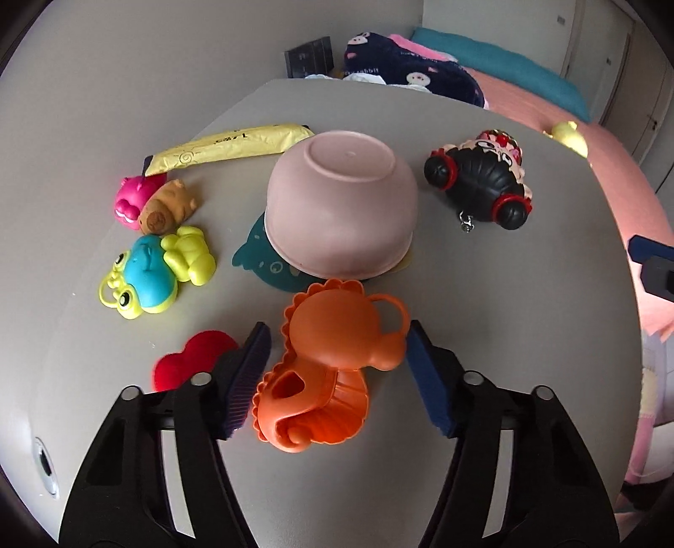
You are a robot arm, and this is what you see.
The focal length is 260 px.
<question>Find the distance between the pink bowl at x=341, y=210 and the camera.</question>
<answer>About 10.7 cm.</answer>
<question>What's the straight distance from the red heart at x=189, y=358 over to the pink toy at x=131, y=198?</question>
<answer>approx 13.7 cm</answer>
<question>Is the red heart at x=189, y=358 more in the foreground than the black-haired doll at x=484, y=181?</question>
<answer>Yes.</answer>
<question>What is the depth separation between the orange plastic toy at x=338, y=361 and the long yellow wrapper at x=226, y=146, the farther of the two?</question>
<answer>7.2 cm more distance.</answer>
<question>Could you estimate how far the spot at pixel x=387, y=261 is from the camera?</question>
<answer>13.0 cm or so.</answer>
<question>is the camera less than 6 cm away from the teal fish-shaped paper at x=258, y=266</question>
<answer>No.</answer>
<question>Please report the distance between the lens and the pink toy at x=131, y=198.</question>
<answer>Roughly 14.4 cm.</answer>
